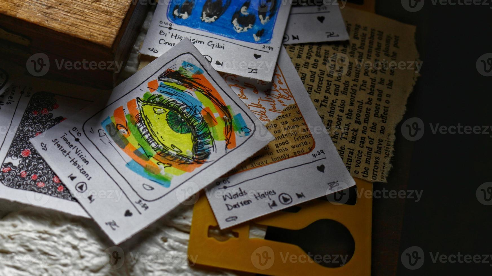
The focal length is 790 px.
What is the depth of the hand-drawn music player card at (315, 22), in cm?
38.0
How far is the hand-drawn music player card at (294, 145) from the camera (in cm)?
35.0
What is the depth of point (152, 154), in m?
0.344
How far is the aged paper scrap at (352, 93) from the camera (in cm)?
37.1
